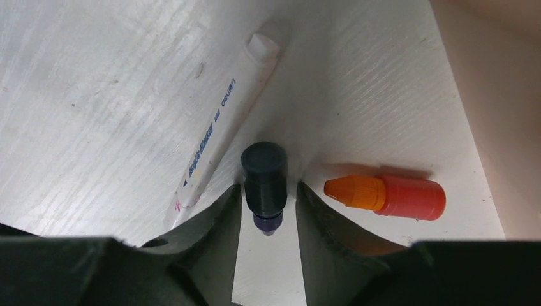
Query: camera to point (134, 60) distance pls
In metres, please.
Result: 0.10 metres
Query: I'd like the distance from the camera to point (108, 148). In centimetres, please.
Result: 13 centimetres
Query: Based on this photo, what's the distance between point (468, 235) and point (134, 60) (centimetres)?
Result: 22 centimetres
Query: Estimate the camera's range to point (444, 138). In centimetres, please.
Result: 13 centimetres
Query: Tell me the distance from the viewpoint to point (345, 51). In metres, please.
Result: 0.10 metres
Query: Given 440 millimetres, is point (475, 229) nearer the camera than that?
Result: yes
